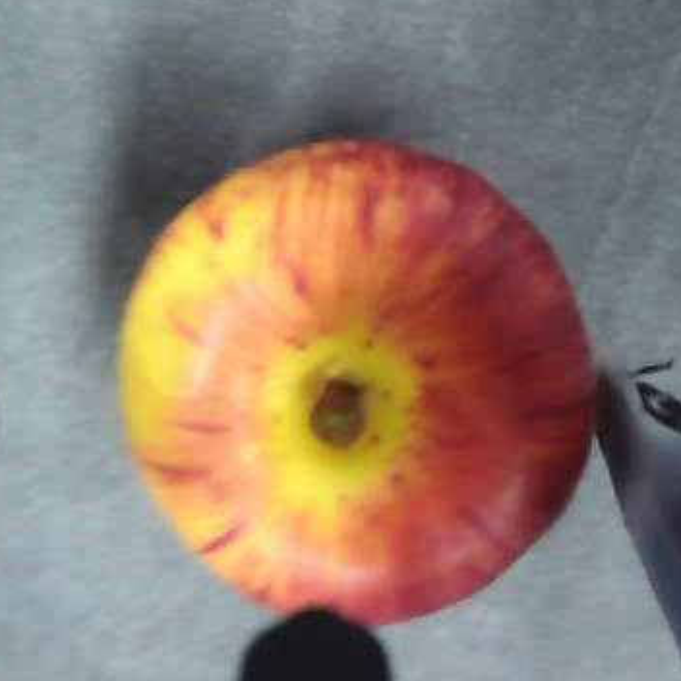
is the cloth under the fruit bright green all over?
No, the surface under it is grey.
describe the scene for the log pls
A red and yellow apple sits on a grey, fabric-like surface, seen from above with its stem hollow facing the camera. A black rounded tip pokes in at the bottom edge, and a dark object with a shiny face is partly in view at the right. The image is a bit blurry.
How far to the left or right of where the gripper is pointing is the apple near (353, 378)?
Roughly 0.3 in to the right.
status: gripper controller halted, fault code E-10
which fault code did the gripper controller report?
E-10
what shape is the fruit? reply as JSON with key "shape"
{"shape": "round"}
